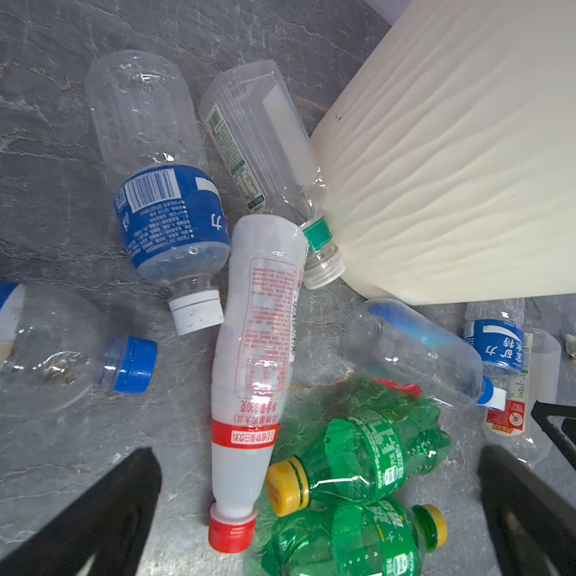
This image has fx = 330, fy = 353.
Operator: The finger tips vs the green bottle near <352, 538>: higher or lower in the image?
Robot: Higher.
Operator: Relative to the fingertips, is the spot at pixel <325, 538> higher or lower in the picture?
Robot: Lower.
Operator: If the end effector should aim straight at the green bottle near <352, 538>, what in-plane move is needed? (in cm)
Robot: 2.9 cm to the right; 16.1 cm down.
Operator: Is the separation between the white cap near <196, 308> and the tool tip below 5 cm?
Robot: No.
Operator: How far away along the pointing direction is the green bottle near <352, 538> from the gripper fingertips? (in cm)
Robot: Around 6.5 cm.
